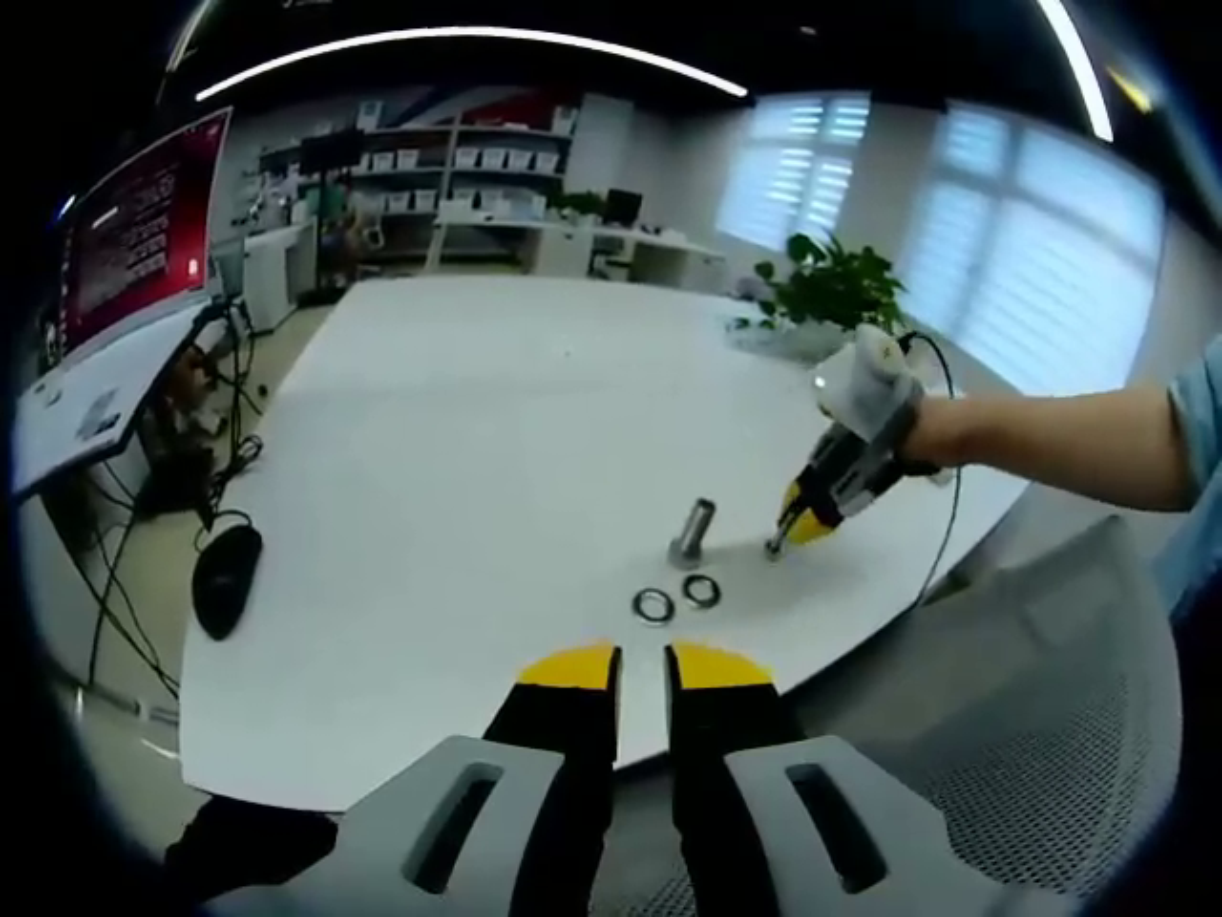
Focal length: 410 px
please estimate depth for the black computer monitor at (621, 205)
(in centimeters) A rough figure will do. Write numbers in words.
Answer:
three hundred thirty-seven centimetres
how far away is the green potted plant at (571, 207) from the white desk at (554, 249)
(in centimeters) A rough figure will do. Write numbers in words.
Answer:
sixty-four centimetres
